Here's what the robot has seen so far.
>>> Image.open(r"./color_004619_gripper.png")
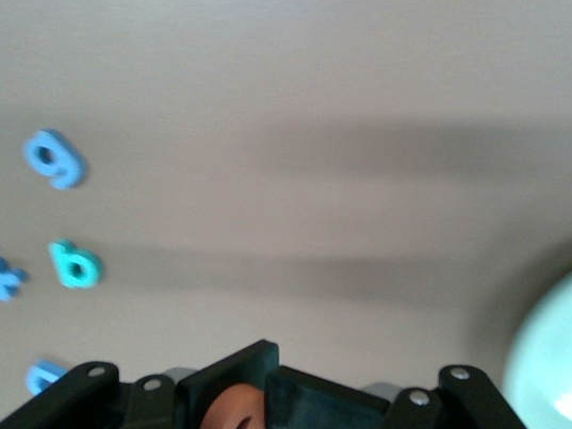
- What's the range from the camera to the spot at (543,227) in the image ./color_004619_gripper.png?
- 24.1 cm
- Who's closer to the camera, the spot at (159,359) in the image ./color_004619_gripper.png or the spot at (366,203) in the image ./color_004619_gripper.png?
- the spot at (366,203) in the image ./color_004619_gripper.png
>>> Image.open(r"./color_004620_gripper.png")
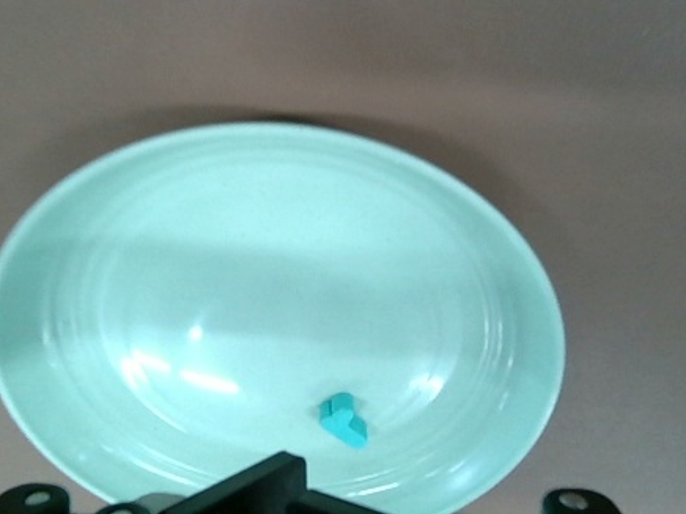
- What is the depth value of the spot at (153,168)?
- 18.1 cm
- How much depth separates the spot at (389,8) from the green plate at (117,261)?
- 4.2 cm
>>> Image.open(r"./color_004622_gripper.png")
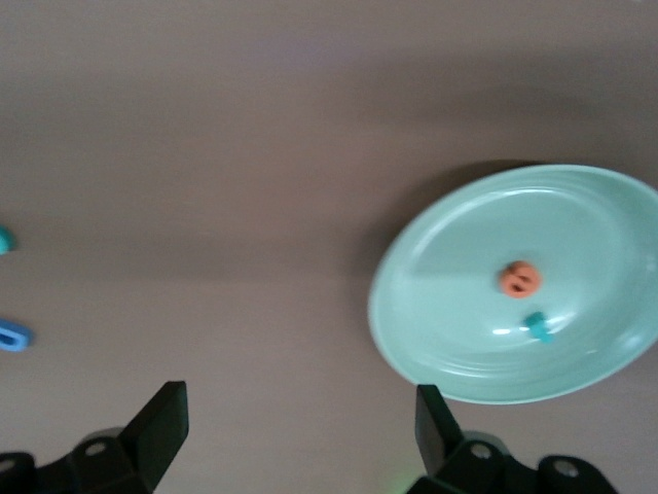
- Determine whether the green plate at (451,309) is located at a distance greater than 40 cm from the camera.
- nope
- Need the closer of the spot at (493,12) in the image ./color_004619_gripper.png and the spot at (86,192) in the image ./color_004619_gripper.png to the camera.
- the spot at (493,12) in the image ./color_004619_gripper.png
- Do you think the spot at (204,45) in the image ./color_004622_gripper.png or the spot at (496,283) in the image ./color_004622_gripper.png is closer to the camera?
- the spot at (204,45) in the image ./color_004622_gripper.png
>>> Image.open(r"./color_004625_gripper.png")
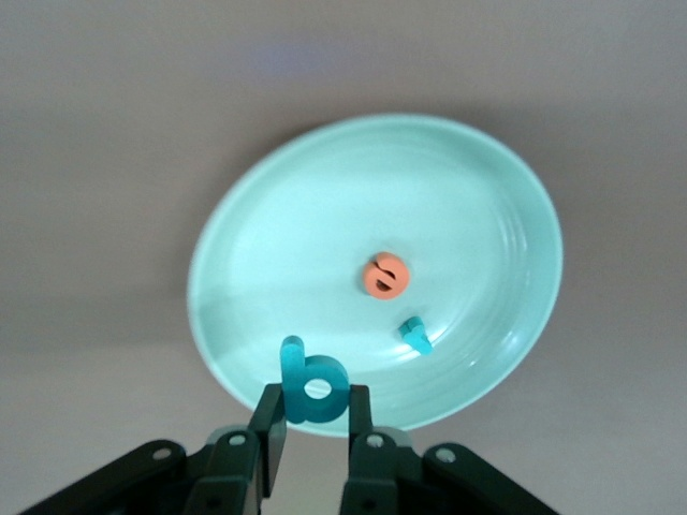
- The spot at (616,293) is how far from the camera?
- 27.1 cm
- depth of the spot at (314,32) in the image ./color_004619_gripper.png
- 21.4 cm
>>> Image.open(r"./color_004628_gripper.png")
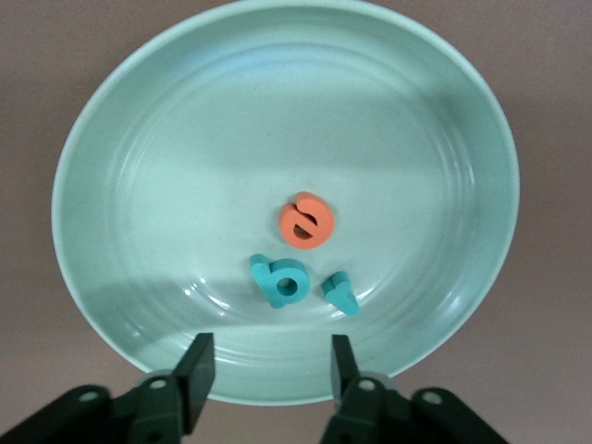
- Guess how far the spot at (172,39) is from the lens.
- 11.2 cm
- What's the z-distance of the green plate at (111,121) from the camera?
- 12.8 cm
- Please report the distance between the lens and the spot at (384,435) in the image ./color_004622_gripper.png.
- 39.2 cm
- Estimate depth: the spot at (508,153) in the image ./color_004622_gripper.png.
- 23.5 cm
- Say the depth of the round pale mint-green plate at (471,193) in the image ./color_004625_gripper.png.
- 21.7 cm
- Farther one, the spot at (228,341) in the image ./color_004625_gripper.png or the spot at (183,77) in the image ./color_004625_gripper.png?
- the spot at (228,341) in the image ./color_004625_gripper.png
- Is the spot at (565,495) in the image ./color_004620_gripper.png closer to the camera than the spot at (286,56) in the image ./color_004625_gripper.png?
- yep
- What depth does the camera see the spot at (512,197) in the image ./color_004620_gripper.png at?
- 20.0 cm
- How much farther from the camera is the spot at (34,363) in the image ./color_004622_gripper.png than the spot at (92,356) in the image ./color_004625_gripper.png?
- 12.6 cm
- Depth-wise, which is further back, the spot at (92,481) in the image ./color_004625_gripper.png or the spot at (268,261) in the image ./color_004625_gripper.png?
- the spot at (268,261) in the image ./color_004625_gripper.png
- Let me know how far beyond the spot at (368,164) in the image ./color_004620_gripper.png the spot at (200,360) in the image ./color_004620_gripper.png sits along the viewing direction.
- 5.4 cm
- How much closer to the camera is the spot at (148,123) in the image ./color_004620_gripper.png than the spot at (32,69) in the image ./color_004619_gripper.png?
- 4.8 cm
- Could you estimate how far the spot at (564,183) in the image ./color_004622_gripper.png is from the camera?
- 23.2 cm
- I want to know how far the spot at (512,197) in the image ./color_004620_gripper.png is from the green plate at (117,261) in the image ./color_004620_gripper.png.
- 13.5 cm
